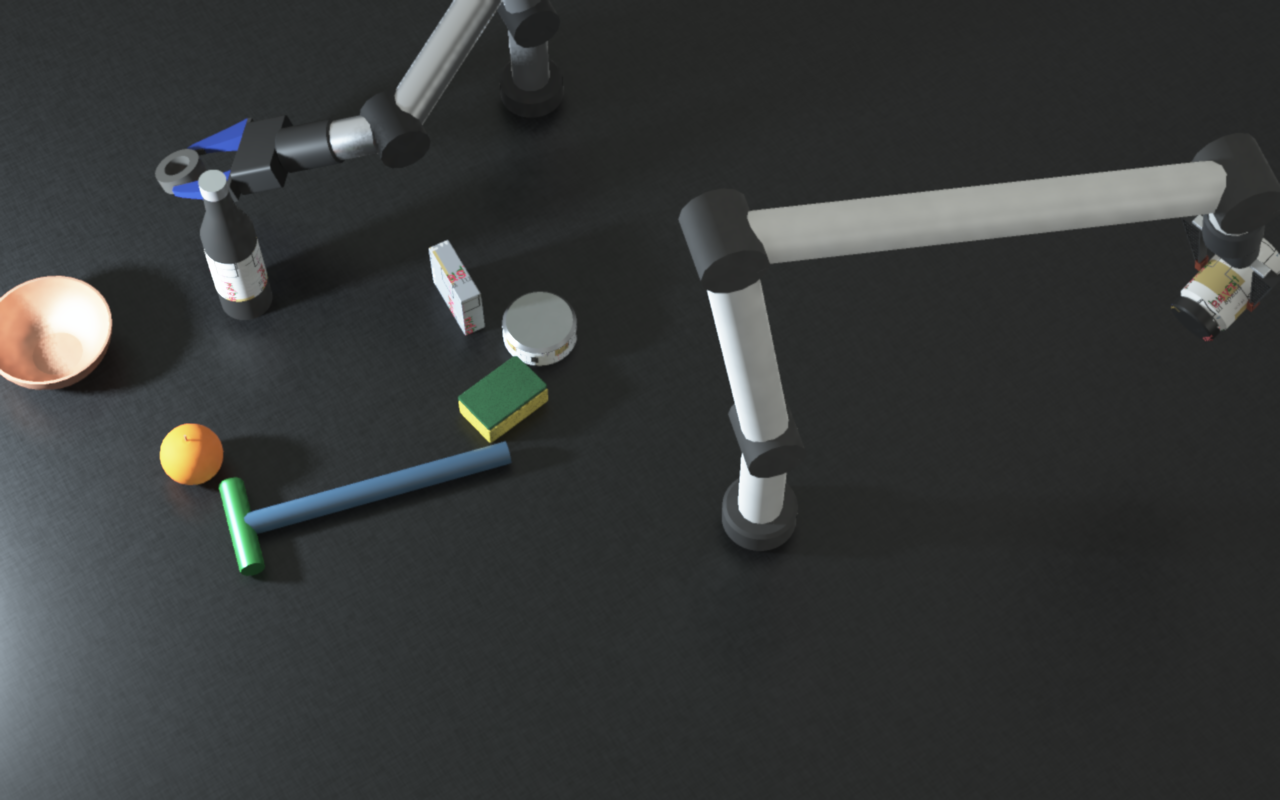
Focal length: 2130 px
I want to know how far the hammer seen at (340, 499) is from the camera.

2.34 metres.

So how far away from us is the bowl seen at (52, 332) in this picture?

2.47 metres.

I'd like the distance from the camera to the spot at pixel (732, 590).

2.31 metres.

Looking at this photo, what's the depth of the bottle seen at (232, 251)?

2.37 metres.

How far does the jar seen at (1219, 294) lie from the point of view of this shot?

2.17 metres.

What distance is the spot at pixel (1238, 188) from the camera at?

1.90 metres.

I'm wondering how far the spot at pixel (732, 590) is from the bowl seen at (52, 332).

0.85 metres.

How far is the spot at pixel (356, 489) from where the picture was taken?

2.34 metres.

